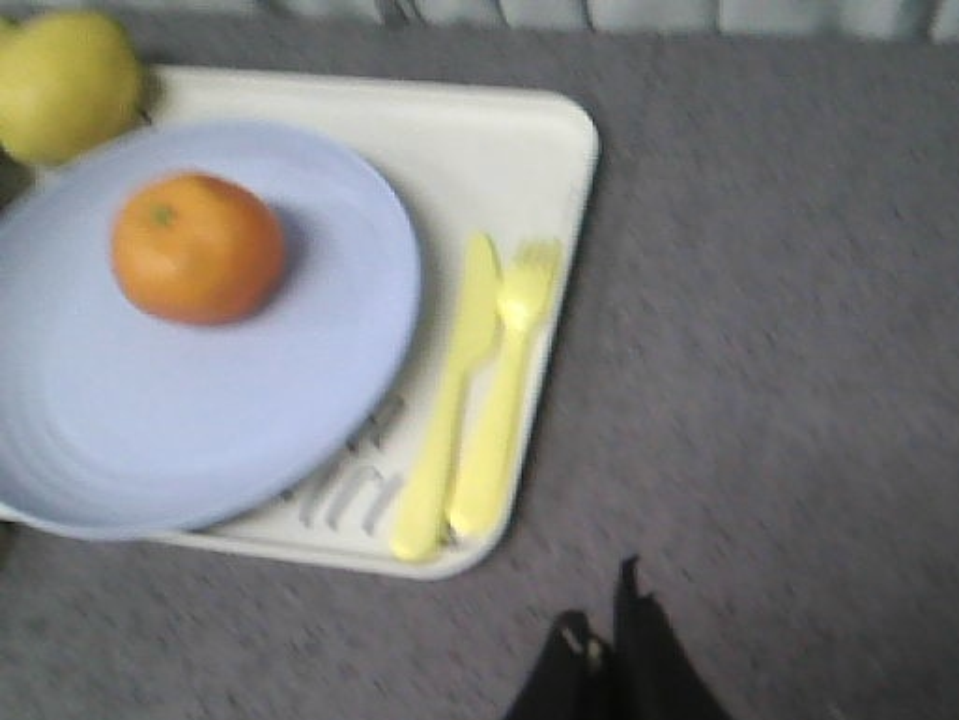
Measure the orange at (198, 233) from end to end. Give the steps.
Physical span: about 6.5 cm
Edge pixels: (198, 172), (198, 322)
Span in the image = 322 - 172 = 150 px
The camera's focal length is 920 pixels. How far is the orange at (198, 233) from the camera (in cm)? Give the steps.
Depth = focal length * physical span / span in the image = 920 * 6.5 / 150 = 39.9 cm
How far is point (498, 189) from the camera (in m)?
0.461
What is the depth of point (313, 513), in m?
0.403
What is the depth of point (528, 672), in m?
0.374
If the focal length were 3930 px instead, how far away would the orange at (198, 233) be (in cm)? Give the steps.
Depth = focal length * physical span / span in the image = 3930 * 6.5 / 150 = 170.3 cm
